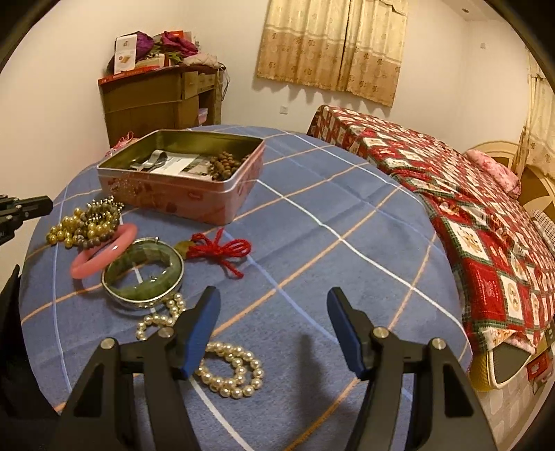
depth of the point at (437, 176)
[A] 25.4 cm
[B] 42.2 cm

B

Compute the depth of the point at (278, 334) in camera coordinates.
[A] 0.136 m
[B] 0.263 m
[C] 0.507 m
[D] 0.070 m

A

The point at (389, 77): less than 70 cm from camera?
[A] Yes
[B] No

B

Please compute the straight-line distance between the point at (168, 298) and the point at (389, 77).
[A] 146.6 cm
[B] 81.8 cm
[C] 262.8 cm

C

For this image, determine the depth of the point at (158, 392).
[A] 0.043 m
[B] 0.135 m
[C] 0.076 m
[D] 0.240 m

A

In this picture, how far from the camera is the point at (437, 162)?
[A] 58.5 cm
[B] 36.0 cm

A

